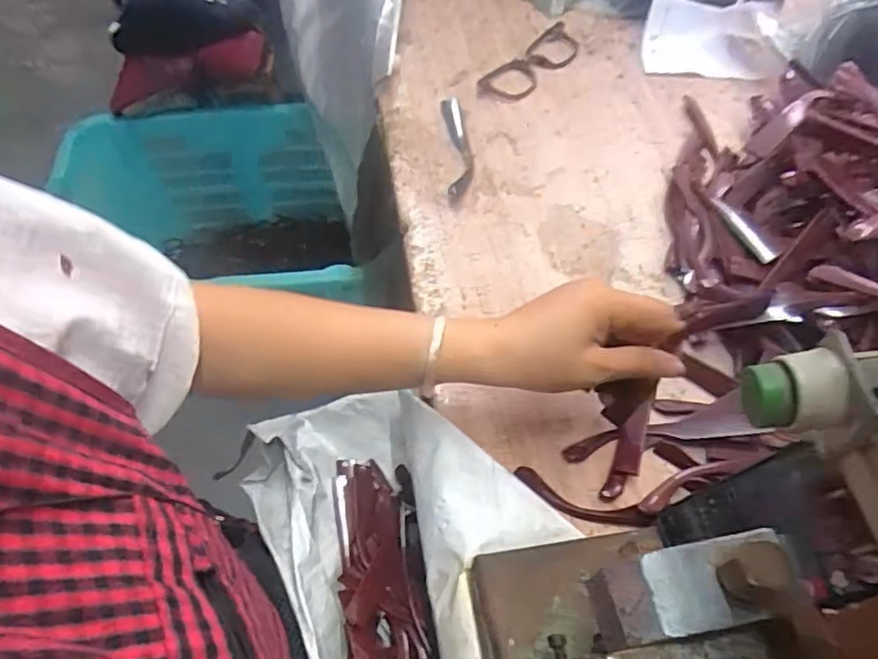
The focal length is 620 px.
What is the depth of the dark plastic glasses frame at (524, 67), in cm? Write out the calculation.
Opposite edges: (480, 97), (568, 31)
Real size ~ 12.0 cm
Size in the image = sqrt((568 - 480)**2 + (97 - 31)**2) = 110 px
Depth = focal length * real size / size in the image = 620 * 12.0 / 110 = 67.6 cm
